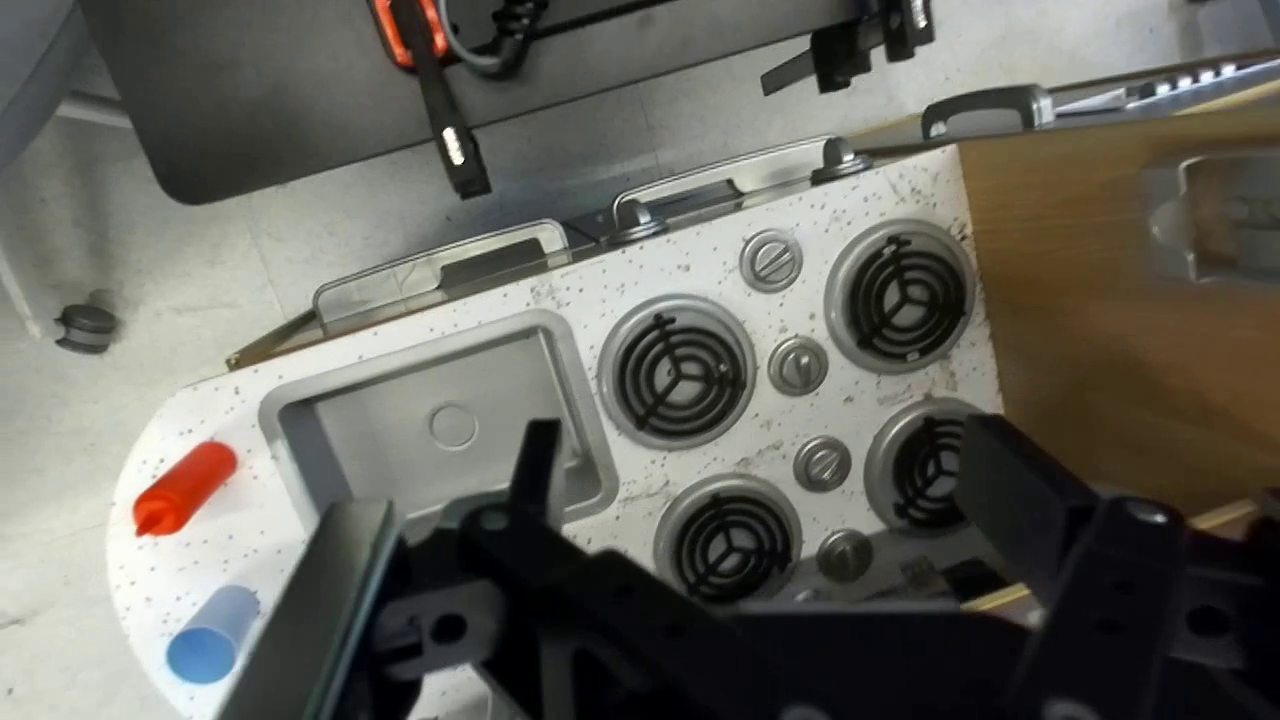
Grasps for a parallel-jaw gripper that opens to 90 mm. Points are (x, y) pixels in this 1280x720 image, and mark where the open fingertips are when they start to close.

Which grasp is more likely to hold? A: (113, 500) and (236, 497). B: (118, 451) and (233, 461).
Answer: A

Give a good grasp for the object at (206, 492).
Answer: [[145, 470], [207, 526]]

